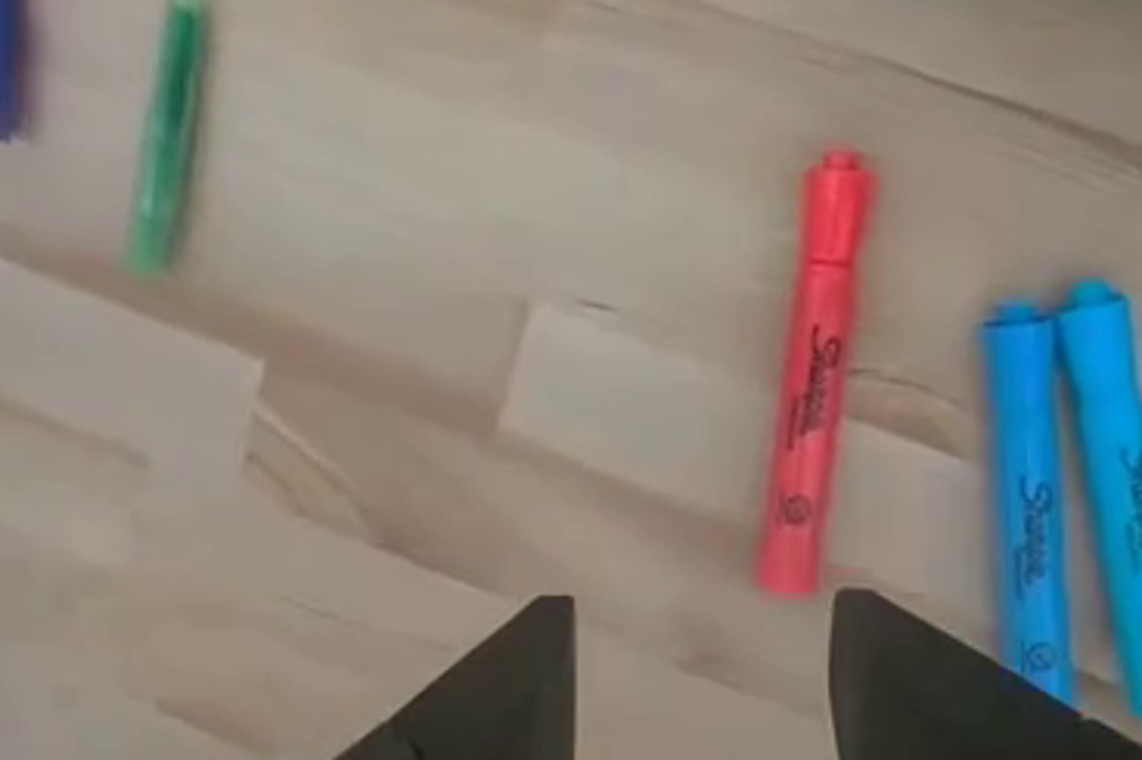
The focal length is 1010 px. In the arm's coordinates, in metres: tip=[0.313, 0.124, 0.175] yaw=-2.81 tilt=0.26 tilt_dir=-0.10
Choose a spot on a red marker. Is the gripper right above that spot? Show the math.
Red marker: pixel (811, 364)
Where the gripper would land: (803, 377)
Offset right in the picture ≈ 0.002 m
Offset up in the picture ≈ 0.003 m
Picture right, in the arm's axes = (cos(yaw), sin(yaw)) = (cos(-2.81), sin(-2.81)) = (-0.946, -0.326)
Picture up, in the arm's axes = (-sin(yaw), cos(yaw)) = (0.326, -0.946)
Move = offset right × picture right + offset up × picture up = 0.002 × (-0.946, -0.326) + 0.003 × (0.326, -0.946) = (-0.001, -0.003) m
Target = tip + move = (0.313, 0.124) + (-0.001, -0.003) = (0.312, 0.121) m
Length of the move = √((-0.001)² + (-0.003)²) = 0.003 m
Lined up (within 0.02 m)? 0.003 < 0.02, so yes
